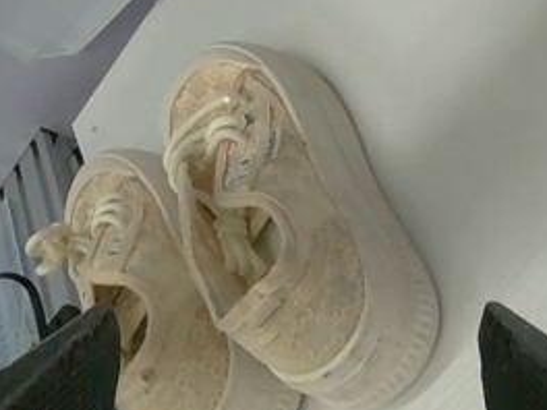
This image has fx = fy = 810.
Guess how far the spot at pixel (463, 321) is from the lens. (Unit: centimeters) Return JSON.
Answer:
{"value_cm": 35.1}
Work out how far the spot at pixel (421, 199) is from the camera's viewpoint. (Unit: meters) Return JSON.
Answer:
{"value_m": 0.390}
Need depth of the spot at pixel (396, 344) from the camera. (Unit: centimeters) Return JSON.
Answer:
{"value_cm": 34.4}
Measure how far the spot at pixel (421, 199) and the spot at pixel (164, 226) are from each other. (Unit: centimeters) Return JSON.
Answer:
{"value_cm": 14.9}
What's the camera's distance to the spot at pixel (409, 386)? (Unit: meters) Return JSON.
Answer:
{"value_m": 0.360}
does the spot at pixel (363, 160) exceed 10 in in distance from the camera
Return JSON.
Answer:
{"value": true}
